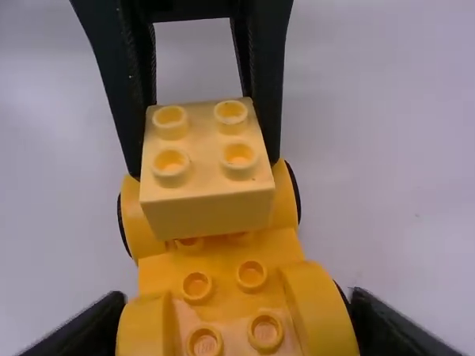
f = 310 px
> Would a 6cm advance of the gripper leave its fingertips short of the spot where they're even with the black wheel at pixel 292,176?
(A) No (B) Yes
(A) No
> the move from the black wheel at pixel 292,176 to the small yellow plastic brick at pixel 207,185 in camera left/right, up/down, forward/back?
(A) 3cm to the left, 0cm down, 3cm back (B) 3cm to the right, 0cm down, 3cm back
(A) 3cm to the left, 0cm down, 3cm back
